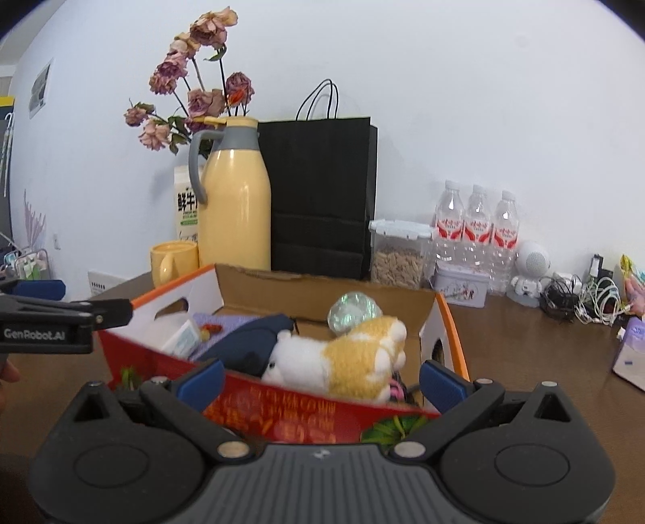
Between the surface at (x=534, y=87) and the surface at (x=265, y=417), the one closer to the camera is the surface at (x=265, y=417).
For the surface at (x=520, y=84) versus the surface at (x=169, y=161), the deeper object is the surface at (x=169, y=161).
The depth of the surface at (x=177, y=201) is 58 cm.
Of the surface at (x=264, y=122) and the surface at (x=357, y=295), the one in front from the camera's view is the surface at (x=357, y=295).
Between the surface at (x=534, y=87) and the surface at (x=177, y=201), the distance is 85 cm.
